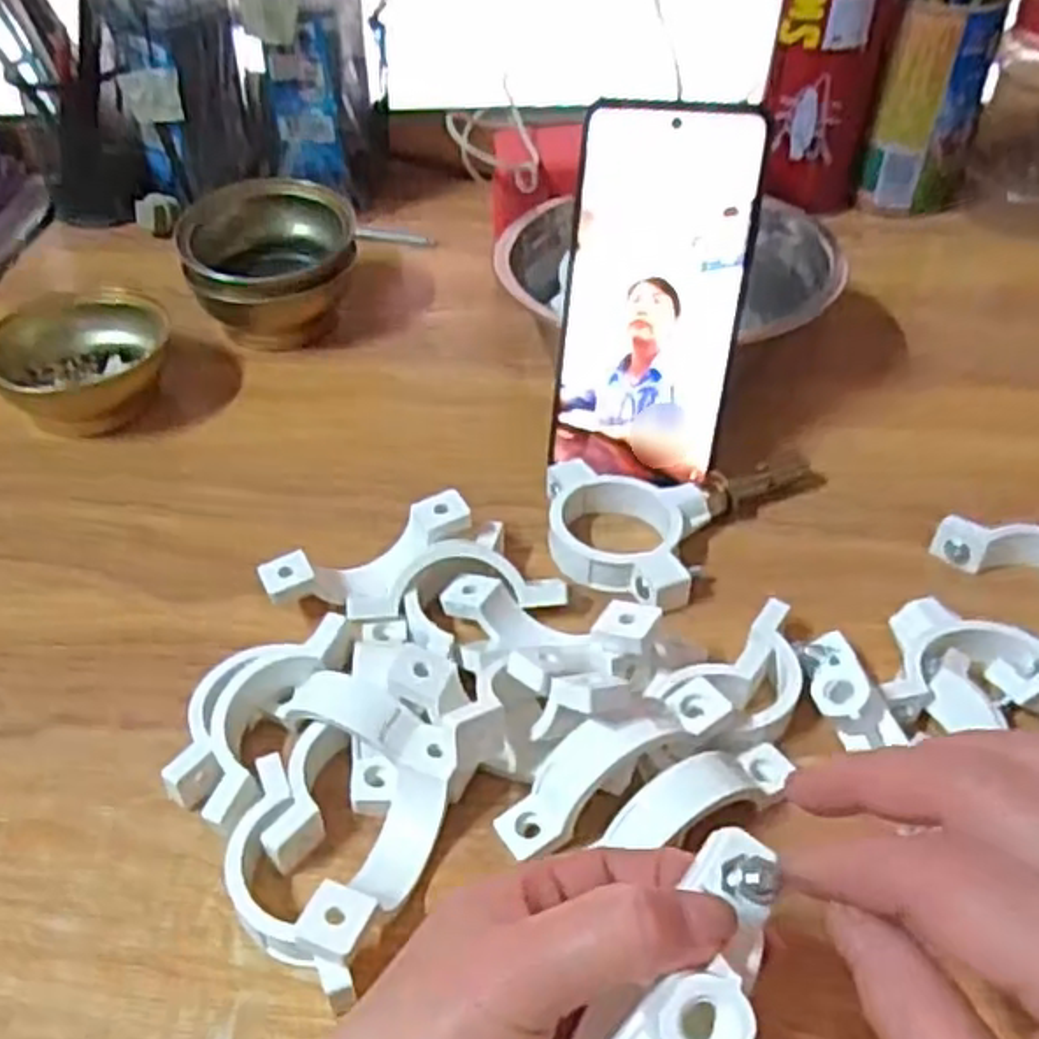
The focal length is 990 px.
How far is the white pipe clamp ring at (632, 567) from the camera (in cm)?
42.8
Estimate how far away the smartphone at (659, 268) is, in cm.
43.1
